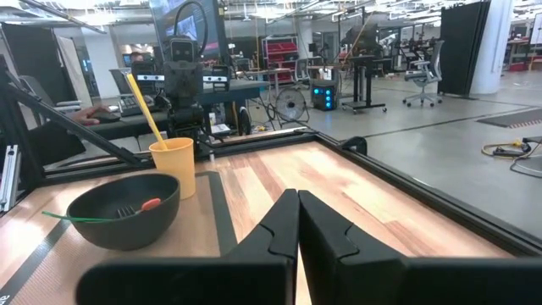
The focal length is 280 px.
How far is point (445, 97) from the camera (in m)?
5.26
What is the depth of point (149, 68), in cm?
55.1
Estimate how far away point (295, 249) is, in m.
0.06
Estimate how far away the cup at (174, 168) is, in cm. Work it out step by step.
True size ≈ 6.4 cm
Endpoints: (159, 170), (194, 167)
Size in the image = sqrt((194 - 159)^2 + (170 - 167)^2) = 35 px
Distance = focal length * true size / size in the image = 280 * 6.4 / 35 = 51.2 cm
